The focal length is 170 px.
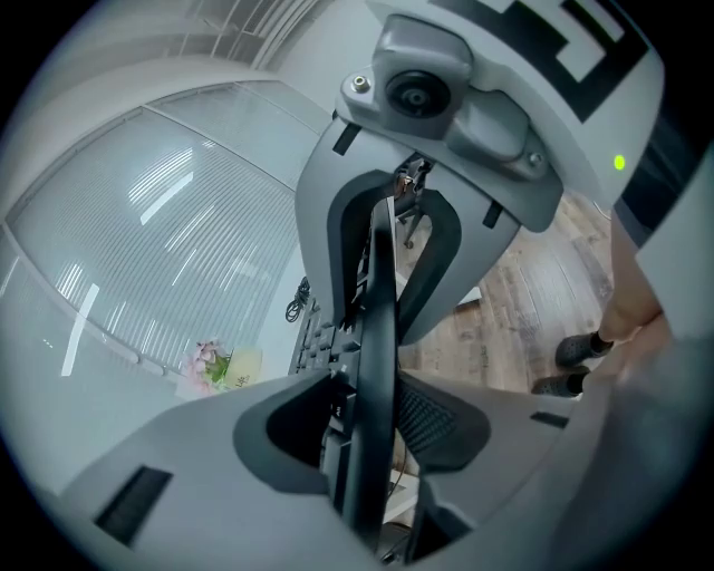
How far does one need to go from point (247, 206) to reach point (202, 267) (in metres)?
0.356

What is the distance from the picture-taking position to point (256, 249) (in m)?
0.659

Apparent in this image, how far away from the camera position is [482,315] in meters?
0.689

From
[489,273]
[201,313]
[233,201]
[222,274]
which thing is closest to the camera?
[201,313]

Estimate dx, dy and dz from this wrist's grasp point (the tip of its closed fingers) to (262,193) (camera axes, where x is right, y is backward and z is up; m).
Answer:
(-0.503, -0.634, 0.533)

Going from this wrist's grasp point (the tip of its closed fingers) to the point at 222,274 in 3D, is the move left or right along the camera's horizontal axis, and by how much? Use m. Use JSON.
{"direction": "left", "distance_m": 0.525}

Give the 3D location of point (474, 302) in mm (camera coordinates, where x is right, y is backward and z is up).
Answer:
(587, -746, -88)

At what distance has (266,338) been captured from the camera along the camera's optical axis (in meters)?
0.483

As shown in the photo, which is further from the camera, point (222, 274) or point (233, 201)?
point (233, 201)

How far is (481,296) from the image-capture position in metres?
0.730

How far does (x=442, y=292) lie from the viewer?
0.336ft

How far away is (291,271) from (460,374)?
33.41 inches

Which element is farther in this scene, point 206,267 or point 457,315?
point 457,315

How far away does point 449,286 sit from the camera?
100 millimetres

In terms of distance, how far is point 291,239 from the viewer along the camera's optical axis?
0.794 m

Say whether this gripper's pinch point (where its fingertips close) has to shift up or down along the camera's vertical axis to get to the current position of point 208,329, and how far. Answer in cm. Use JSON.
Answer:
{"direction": "down", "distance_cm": 10.1}

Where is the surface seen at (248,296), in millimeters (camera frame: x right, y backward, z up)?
(-429, -590, -42)

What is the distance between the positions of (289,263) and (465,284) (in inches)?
27.62

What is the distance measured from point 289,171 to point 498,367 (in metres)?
1.528

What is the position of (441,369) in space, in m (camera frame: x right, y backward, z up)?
(0.407, -0.724, -0.414)

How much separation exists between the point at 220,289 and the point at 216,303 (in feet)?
0.184

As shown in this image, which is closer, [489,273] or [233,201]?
[233,201]

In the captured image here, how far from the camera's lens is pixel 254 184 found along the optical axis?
28.43 inches

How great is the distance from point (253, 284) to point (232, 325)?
0.177 meters

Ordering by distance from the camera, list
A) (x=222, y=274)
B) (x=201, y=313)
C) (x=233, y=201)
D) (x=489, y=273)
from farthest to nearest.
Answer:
(x=489, y=273)
(x=233, y=201)
(x=222, y=274)
(x=201, y=313)

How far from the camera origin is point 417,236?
122.2cm

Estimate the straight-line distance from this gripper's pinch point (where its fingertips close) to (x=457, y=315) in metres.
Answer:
0.856
